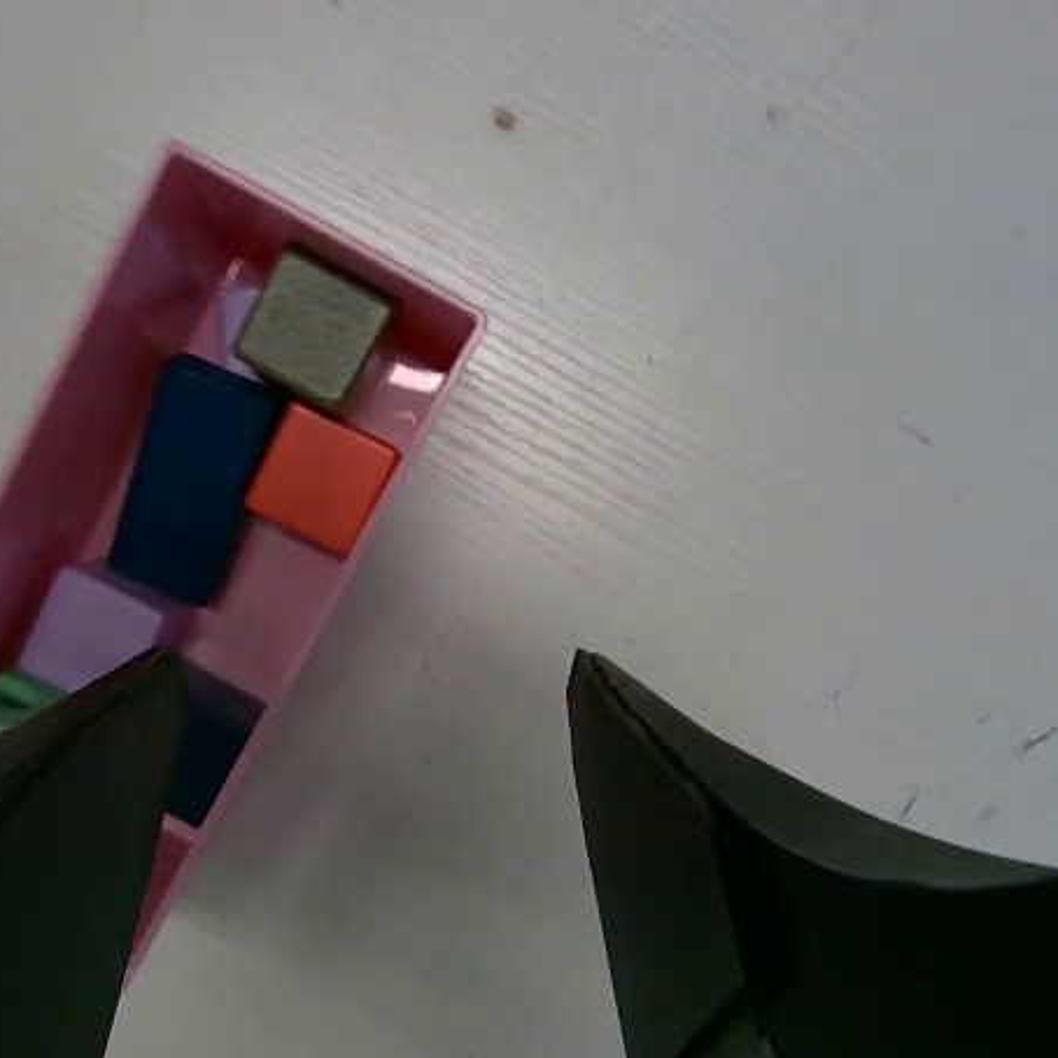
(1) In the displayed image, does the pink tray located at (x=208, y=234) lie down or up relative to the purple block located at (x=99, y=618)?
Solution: Up.
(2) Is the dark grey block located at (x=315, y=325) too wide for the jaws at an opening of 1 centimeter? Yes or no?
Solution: Yes.
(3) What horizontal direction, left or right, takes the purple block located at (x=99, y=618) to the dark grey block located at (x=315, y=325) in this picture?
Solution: Right.
